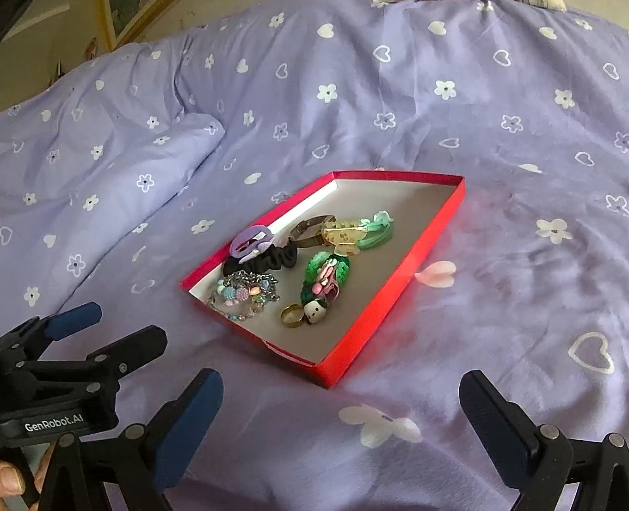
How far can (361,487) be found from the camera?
0.277ft

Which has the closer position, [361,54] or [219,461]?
[219,461]

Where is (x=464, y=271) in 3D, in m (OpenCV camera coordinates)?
(0.124, 0.011, 0.214)

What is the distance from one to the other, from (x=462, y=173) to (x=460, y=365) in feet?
0.98

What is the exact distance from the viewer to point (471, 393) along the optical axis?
8.3cm

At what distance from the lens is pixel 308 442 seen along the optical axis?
0.11 m

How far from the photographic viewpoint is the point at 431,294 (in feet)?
0.66

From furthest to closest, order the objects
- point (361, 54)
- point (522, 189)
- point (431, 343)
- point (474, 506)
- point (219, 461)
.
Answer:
1. point (361, 54)
2. point (522, 189)
3. point (431, 343)
4. point (219, 461)
5. point (474, 506)

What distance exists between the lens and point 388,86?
477 millimetres

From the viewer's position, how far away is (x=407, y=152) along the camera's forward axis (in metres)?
0.45

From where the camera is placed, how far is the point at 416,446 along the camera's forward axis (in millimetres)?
92

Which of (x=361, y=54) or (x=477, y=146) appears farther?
(x=361, y=54)

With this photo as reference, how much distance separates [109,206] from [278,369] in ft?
1.90

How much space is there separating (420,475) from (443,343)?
9.7cm

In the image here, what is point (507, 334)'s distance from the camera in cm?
14.9

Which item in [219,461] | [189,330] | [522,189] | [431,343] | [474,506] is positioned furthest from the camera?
[522,189]

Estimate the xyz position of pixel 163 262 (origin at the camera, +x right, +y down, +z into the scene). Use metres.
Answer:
(-0.230, 0.006, 0.392)

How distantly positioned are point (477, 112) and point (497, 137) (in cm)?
7.3

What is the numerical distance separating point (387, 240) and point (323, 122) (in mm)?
382

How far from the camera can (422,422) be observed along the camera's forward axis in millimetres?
124

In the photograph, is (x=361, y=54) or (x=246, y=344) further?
(x=361, y=54)

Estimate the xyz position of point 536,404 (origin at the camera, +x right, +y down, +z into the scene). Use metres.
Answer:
(0.119, 0.077, 0.102)

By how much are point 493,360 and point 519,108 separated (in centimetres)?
50.2
